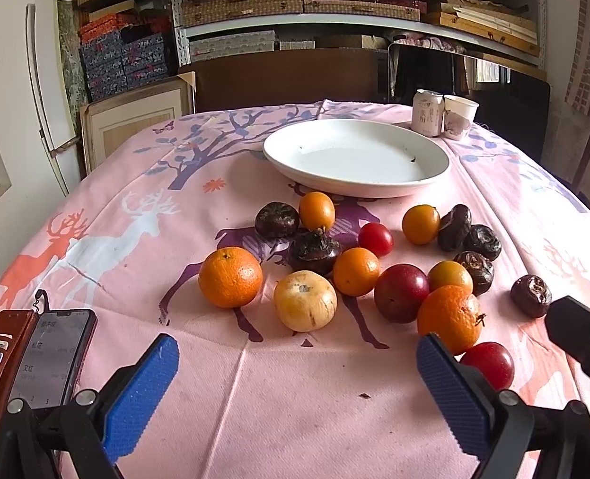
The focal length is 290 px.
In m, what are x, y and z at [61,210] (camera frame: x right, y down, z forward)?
(-0.357, -0.051, 0.338)

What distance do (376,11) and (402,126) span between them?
877 mm

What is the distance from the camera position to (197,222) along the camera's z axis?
1.002 ft

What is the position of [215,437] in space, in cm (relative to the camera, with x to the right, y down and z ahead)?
(-4.5, 11.0, 13.1)

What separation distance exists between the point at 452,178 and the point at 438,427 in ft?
1.131

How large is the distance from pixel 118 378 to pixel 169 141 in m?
0.575

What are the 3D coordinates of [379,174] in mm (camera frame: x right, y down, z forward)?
(108, -85, 359)

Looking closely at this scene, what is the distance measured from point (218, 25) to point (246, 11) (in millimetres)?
137

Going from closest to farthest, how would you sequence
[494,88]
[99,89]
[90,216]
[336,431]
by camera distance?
[336,431] < [90,216] < [494,88] < [99,89]

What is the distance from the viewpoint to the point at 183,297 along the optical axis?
0.221 meters

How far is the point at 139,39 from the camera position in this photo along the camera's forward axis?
1.049 m

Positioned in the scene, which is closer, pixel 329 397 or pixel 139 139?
pixel 329 397

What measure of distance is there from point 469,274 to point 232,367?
17.9 cm

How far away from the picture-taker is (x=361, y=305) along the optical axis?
0.208m

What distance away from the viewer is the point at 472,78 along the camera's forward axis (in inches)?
77.62

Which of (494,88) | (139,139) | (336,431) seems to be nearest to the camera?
(336,431)

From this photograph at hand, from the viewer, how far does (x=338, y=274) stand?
0.677ft

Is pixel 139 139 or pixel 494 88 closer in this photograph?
pixel 139 139

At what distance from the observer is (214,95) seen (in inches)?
46.09

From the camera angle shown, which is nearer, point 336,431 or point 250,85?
point 336,431

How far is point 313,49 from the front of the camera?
107.1 cm

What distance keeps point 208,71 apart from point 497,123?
1.388 m

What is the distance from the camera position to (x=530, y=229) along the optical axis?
0.873 ft
